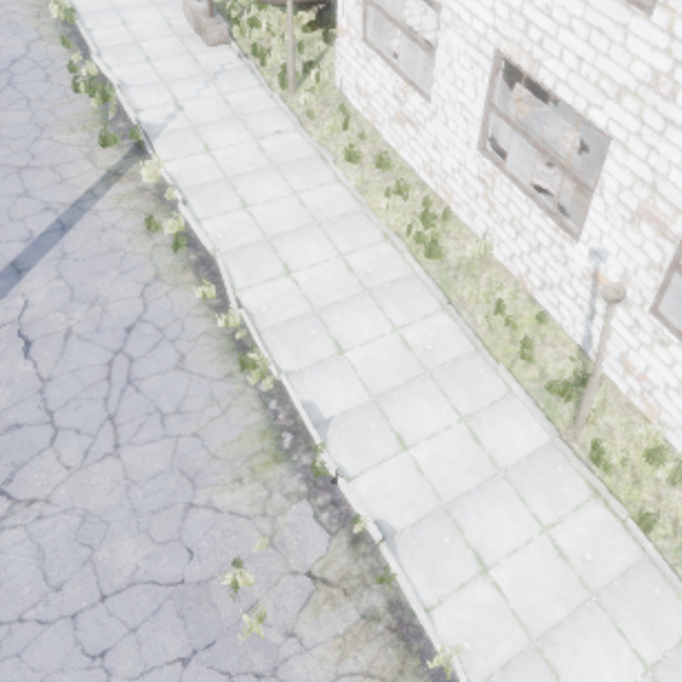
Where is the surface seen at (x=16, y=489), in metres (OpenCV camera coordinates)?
(-3.97, 1.72, 10.56)

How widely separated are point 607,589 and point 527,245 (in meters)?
5.60

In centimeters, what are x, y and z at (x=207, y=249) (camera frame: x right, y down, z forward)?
(-228, -174, 1331)

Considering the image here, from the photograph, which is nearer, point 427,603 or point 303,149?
point 427,603

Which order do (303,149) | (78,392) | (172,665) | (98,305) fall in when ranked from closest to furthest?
1. (172,665)
2. (78,392)
3. (98,305)
4. (303,149)

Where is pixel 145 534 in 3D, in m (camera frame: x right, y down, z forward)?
(-2.30, 2.27, 10.14)

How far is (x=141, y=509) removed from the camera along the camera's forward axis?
33.9 ft

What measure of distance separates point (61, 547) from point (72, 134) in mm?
8868

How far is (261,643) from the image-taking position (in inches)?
366

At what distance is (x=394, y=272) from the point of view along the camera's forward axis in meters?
13.0

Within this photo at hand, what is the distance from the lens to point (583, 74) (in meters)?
9.31

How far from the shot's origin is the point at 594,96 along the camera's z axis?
9.29 meters

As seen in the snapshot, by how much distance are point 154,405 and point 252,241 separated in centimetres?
364

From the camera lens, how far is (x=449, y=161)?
13.5 metres

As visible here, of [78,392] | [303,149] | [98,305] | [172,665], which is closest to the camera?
[172,665]

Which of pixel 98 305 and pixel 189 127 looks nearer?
pixel 98 305

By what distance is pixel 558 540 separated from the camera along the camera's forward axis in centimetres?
990

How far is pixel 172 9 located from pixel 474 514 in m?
15.8

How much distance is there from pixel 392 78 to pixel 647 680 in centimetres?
1135

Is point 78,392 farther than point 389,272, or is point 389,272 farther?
point 389,272

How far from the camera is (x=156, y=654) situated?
9287mm

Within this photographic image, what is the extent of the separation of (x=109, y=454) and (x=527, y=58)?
8.27 m

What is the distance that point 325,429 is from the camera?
36.2 feet
